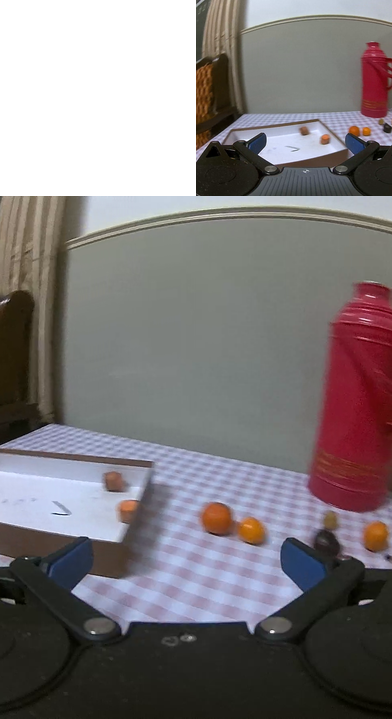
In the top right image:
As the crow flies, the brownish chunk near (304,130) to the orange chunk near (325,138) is 9 centimetres.
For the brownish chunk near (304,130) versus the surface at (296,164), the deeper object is the brownish chunk near (304,130).
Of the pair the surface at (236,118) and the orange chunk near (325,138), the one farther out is the surface at (236,118).
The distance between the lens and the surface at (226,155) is 7 centimetres.
